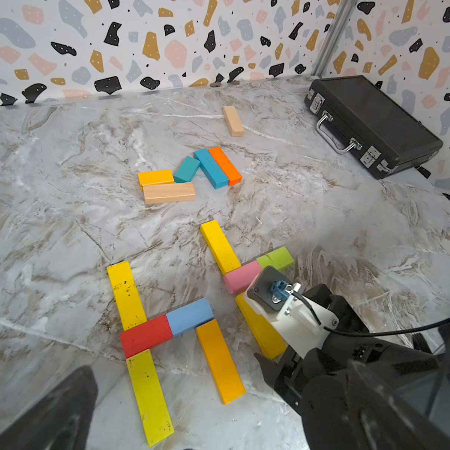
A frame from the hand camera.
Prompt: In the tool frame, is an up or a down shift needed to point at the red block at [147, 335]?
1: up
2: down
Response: 2

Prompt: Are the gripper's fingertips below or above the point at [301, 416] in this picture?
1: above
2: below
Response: 1

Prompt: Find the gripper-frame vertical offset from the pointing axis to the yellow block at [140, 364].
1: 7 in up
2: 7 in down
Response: 2

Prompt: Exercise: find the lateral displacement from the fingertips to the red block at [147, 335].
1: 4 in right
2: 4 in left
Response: 2

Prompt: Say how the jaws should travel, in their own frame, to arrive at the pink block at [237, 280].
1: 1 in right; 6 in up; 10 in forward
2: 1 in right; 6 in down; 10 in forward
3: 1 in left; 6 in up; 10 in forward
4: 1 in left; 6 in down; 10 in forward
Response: 2

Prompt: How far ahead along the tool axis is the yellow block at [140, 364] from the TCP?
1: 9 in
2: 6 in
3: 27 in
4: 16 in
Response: 2

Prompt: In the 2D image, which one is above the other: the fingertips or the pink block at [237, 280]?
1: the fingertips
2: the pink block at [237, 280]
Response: 2

